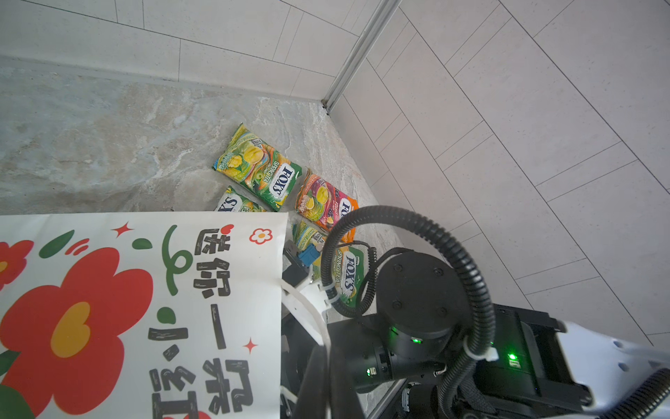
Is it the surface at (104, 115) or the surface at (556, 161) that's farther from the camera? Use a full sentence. Comparing the surface at (556, 161) and the surface at (104, 115), the more distant object is the surface at (556, 161).
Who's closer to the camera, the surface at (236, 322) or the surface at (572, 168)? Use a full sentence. Of the surface at (572, 168) and the surface at (236, 322), the one nearer the lens is the surface at (236, 322).
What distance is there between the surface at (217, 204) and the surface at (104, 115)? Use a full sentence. The Euclidean distance from the surface at (217, 204) to the surface at (104, 115) measures 8.8 inches.
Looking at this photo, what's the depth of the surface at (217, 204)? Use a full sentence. From where the picture was taken, the surface at (217, 204) is about 16.7 inches away.
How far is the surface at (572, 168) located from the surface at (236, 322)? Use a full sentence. The real-world distance between the surface at (572, 168) and the surface at (236, 322) is approximately 24.7 inches.
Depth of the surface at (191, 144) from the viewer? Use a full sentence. Along the camera's viewing axis, the surface at (191, 144) is 17.7 inches out.
